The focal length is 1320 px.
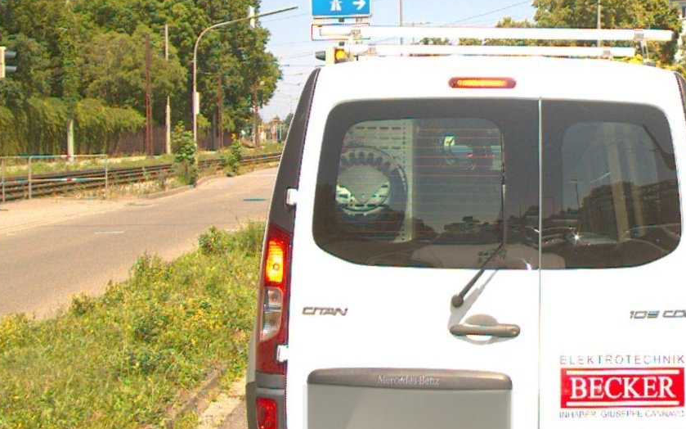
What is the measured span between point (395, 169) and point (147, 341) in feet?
14.0

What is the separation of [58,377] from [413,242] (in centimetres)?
345

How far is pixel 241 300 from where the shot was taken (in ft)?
33.8

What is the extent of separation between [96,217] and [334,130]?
23273 mm

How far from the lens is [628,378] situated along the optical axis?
4365mm

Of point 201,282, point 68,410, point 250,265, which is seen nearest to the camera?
point 68,410

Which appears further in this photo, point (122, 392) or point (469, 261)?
point (122, 392)

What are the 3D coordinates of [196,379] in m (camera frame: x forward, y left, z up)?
(7.55, 0.81, -0.87)

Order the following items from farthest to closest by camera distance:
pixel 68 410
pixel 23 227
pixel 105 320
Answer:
pixel 23 227
pixel 105 320
pixel 68 410

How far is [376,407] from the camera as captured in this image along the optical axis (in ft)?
14.1

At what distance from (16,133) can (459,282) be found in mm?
68246

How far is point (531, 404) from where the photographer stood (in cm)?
433

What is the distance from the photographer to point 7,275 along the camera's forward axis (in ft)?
51.0

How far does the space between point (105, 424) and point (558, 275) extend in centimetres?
276

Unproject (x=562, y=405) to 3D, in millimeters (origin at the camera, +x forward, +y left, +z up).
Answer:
(4307, -716, -596)

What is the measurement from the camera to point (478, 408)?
4.29 meters

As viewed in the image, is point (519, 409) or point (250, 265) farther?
point (250, 265)

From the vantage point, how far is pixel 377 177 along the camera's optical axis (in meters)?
4.82

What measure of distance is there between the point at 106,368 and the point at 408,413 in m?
3.46

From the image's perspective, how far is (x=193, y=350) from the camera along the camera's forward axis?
8.09 m

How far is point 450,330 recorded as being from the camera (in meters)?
4.36

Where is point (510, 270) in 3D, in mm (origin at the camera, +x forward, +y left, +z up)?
(4351, -553, -178)

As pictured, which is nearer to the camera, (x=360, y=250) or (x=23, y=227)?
(x=360, y=250)
